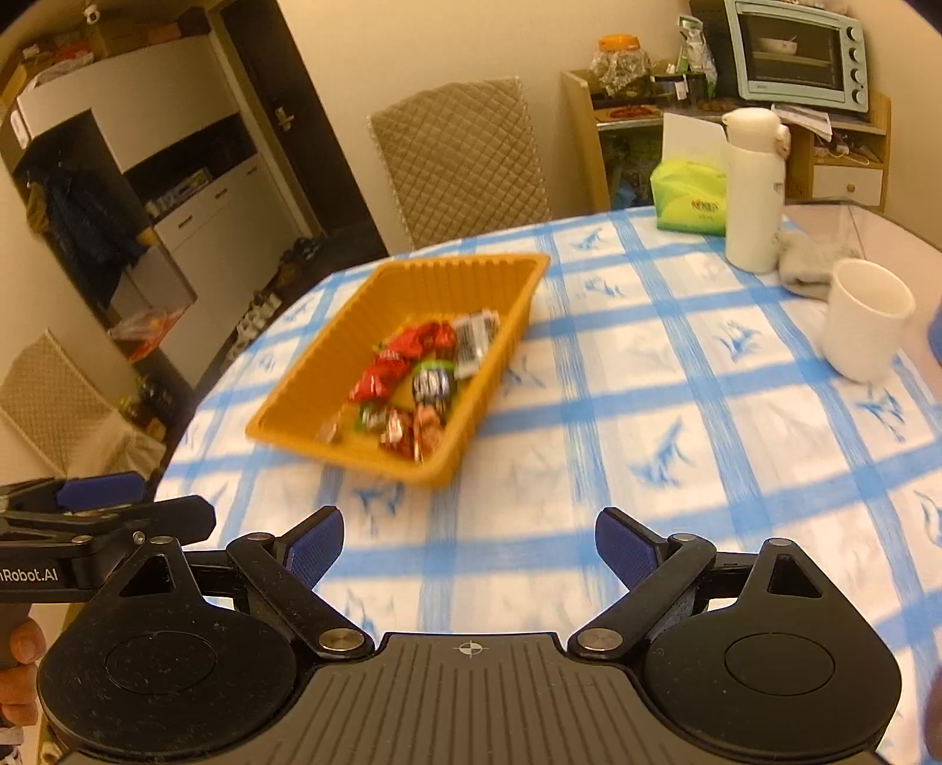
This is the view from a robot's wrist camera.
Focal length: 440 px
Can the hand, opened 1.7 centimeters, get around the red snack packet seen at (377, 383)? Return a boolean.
False
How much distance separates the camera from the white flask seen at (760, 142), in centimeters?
I'd estimate 30.2 centimeters.
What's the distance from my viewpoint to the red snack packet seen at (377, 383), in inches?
About 16.1 inches from the camera.
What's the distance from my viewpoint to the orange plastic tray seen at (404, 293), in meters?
Approximately 0.513 meters.
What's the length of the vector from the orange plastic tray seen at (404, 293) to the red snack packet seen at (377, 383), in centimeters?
Roughly 15.5 centimeters in a straight line.
